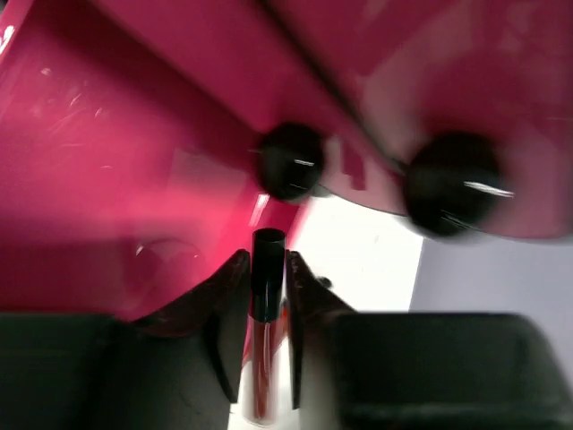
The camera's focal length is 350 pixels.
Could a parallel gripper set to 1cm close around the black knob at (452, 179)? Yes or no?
no
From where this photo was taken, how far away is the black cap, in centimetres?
13.1cm from the camera.
